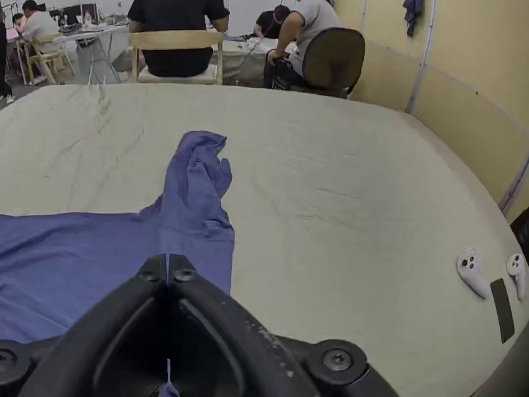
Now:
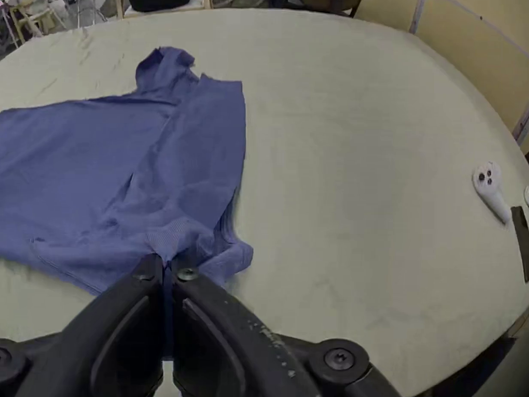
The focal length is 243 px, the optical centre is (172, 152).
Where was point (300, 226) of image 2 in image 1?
[306, 323]
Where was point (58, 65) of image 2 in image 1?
[76, 127]
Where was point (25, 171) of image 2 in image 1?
[46, 247]
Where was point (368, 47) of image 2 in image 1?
[371, 138]
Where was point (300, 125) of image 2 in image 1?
[309, 229]
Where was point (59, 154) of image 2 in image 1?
[83, 235]
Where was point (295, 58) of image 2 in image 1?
[305, 153]
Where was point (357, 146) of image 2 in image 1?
[357, 247]
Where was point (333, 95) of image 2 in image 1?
[339, 195]
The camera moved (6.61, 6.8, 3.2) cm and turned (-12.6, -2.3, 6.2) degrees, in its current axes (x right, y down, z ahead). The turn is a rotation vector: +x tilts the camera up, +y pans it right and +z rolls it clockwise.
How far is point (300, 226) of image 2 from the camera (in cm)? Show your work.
Same point in image 1: (306, 323)
Lens distortion: too large to triangulate
Depth by eye ≈ 24.6 cm
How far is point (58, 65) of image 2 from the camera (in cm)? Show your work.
Same point in image 1: (76, 127)
Lens distortion: too large to triangulate
Depth by eye ≈ 69.7 cm
